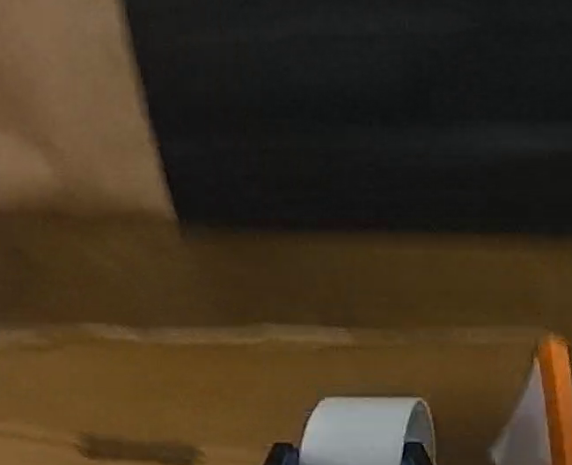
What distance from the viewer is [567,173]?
12.10 inches

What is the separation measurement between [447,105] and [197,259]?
0.166 meters

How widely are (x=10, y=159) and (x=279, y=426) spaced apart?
337 mm

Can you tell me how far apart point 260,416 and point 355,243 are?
0.147 metres

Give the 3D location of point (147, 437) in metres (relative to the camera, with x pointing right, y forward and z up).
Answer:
(-0.059, 0.261, -0.084)

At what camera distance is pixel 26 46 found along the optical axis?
0.409 meters

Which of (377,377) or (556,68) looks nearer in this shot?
(377,377)

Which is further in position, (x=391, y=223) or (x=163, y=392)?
(x=391, y=223)

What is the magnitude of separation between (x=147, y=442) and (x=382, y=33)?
0.212 m

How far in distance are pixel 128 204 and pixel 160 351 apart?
218 millimetres

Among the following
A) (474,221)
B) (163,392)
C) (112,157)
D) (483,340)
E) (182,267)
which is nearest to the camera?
(483,340)

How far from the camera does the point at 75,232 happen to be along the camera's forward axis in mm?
431

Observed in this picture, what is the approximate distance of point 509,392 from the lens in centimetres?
20.2

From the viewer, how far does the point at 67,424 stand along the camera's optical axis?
0.887 feet

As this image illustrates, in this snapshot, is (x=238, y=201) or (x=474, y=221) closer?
(x=474, y=221)

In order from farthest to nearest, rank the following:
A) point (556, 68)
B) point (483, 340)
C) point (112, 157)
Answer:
point (112, 157)
point (556, 68)
point (483, 340)

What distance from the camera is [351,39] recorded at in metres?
0.304

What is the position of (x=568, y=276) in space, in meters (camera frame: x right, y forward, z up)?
(0.141, 0.306, -0.020)

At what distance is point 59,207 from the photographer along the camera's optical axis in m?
0.457

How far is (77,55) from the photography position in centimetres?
39.3

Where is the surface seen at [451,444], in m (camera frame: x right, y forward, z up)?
(0.059, 0.221, -0.076)

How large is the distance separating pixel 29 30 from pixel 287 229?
22.1 cm

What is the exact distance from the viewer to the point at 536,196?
0.321 m
